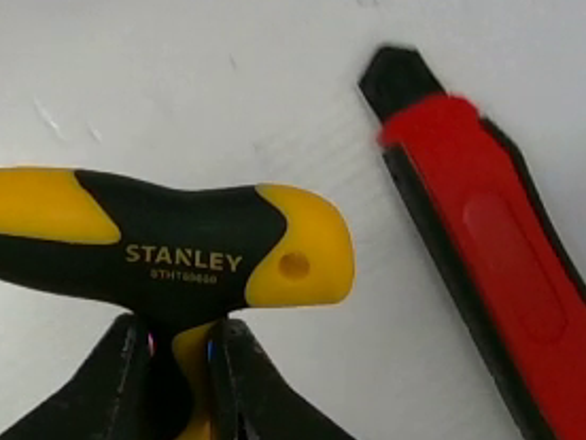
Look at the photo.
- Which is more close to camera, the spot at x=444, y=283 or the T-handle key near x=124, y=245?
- The T-handle key near x=124, y=245.
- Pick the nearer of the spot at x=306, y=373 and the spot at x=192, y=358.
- The spot at x=192, y=358, I think.
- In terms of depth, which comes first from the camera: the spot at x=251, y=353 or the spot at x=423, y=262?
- Going with the spot at x=251, y=353.
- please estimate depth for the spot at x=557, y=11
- Close to 25.4 centimeters.
